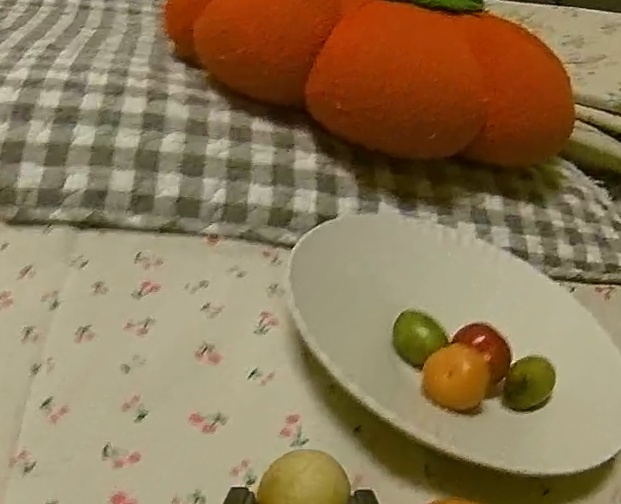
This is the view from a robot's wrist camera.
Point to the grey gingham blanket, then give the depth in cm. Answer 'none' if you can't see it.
(8,117), 39.7 cm
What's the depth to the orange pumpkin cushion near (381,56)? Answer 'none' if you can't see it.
Around 42.3 cm
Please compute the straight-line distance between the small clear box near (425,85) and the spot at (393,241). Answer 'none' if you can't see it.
none
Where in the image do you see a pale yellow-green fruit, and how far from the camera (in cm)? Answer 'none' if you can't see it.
(305,500), 14.0 cm
